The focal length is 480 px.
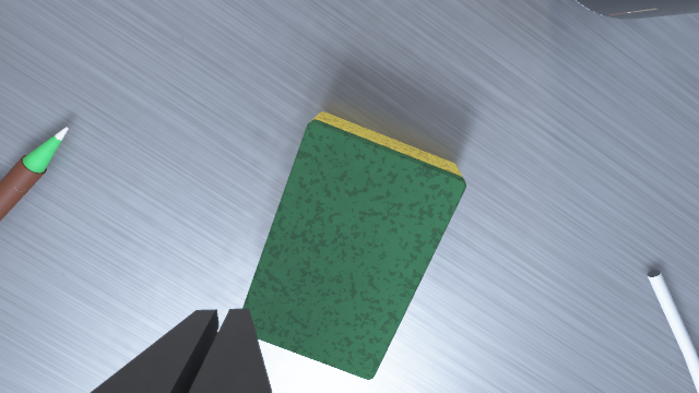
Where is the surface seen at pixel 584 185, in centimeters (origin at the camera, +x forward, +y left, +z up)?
(23.5, -11.5, 0.6)

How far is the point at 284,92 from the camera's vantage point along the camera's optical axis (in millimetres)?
233

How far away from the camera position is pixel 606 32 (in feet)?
0.70

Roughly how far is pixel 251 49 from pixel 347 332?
14.4cm

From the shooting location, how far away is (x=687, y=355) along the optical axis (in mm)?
252

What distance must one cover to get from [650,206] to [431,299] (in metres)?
0.12

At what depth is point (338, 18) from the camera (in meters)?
0.22

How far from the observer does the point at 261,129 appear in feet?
0.78

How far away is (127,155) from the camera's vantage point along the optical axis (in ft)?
0.82

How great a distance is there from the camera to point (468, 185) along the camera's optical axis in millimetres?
239

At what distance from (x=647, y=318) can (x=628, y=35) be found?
0.478 feet

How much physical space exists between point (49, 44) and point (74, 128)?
1.64 inches

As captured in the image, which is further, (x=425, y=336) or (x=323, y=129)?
(x=425, y=336)

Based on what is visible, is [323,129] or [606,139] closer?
[323,129]

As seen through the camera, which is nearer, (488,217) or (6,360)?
(488,217)

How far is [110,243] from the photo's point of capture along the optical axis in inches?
10.46

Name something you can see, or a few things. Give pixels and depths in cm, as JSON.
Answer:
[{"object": "sponge", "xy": [350, 243], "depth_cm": 21.9}]

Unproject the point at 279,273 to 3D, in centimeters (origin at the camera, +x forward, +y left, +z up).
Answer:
(22.7, 3.3, -3.6)
